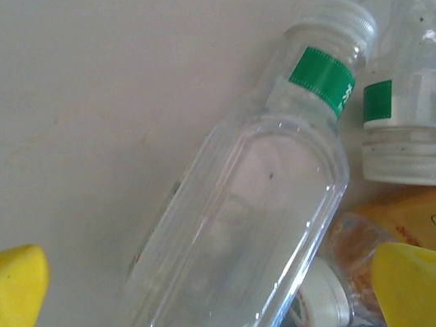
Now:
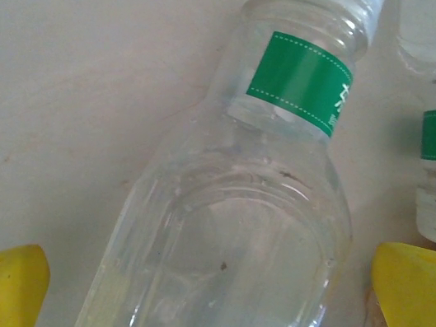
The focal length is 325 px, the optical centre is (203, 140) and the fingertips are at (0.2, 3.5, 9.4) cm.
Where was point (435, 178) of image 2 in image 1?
[372, 133]
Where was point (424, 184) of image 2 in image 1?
[366, 141]
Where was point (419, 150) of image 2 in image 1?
[362, 117]
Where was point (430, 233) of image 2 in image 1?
[370, 175]
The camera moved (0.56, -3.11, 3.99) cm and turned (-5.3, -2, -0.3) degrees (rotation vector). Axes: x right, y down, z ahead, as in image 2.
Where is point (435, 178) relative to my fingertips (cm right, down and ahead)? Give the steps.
In image 1: (372, 133)
Lens distortion: small
Corrected for the turn = (372, 133) rotated by (5.3, 2, 0.3) degrees = (388, 103)
Parallax in y = 103 - 178 = -75 px
Pixels from centre = 103 - 140 = -37 px
Depth = (focal length · move down - pixels from centre · move ahead) / parallax = (325 · (-3.11) - (-37) · 3.99) / (-75) = (-1010.75 - (-147.63)) / (-75) = -863.12 / (-75) = 11.5 cm
Right of the camera = (x - centre x) · depth / focal length = (435 - 203) · 11.5 / 325 = 8.2 cm
Down from the camera = (y - centre y) · depth / focal length = (178 - 140) · 11.5 / 325 = 1.3 cm
From the fingertips = (right, down, depth) - fingertips = (8.2, 1.3, 11.5) - (0.2, 3.5, 9.4) = (8.0, -2.2, 2.1) cm
Is that point where the fingertips would close? no
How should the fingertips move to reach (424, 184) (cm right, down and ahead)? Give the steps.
In image 1: (366, 141)
Lens distortion: small
Corrected for the turn = (366, 141) rotated by (5.3, 2, 0.3) degrees = (381, 112)
Parallax in y = 112 - 184 = -72 px
Pixels from centre = 112 - 140 = -28 px
Depth = (focal length · move down - pixels from centre · move ahead) / parallax = (325 · (-3.11) - (-28) · 3.99) / (-72) = (-1010.75 - (-111.72)) / (-72) = -899.03 / (-72) = 12.5 cm
Right of the camera = (x - centre x) · depth / focal length = (424 - 203) · 12.5 / 325 = 8.5 cm
Down from the camera = (y - centre y) · depth / focal length = (184 - 140) · 12.5 / 325 = 1.7 cm
From the fingertips = (right, down, depth) - fingertips = (8.5, 1.7, 12.5) - (0.2, 3.5, 9.4) = (8.3, -1.8, 3.1) cm
Is that point where the fingertips would close? no
